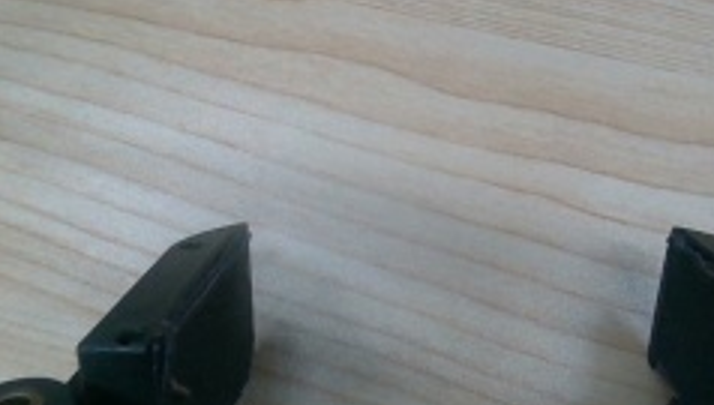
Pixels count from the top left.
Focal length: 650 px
Give the pixel coordinates of the tabletop. (475, 67)
What's the distance from my viewpoint to the point at (628, 16) in mm? Just the number. 160
Of the point at (202, 31) and the point at (394, 352), which sits deeper in the scene? point at (202, 31)
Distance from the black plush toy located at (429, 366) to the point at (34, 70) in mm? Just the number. can't see any black plush toy
